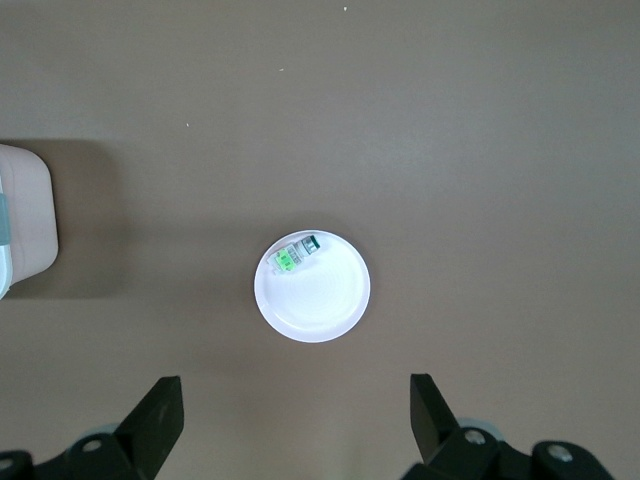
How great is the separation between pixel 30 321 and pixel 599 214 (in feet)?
3.121

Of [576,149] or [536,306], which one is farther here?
[536,306]

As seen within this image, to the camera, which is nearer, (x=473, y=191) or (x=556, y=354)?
(x=473, y=191)

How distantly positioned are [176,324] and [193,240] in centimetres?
14.7

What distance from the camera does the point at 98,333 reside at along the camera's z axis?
0.650m

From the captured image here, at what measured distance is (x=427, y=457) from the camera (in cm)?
12.2

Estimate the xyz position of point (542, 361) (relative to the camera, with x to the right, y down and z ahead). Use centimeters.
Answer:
(37.2, 20.2, 64.8)

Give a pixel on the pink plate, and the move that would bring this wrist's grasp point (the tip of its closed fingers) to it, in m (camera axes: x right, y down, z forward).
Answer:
(331, 314), offset (0.026, 0.060, 0.473)

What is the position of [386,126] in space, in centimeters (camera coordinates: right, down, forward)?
(9.8, -17.7, 59.3)

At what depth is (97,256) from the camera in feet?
2.067

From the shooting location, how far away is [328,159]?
23.71 inches

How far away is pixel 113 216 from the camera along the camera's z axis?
24.41 inches

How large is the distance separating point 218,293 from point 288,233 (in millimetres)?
154

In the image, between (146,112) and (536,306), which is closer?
(146,112)

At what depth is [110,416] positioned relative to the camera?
67.4cm

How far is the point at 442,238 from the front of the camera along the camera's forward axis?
0.618 meters

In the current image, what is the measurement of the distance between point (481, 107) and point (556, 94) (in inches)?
4.52

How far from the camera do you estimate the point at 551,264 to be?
0.622 metres
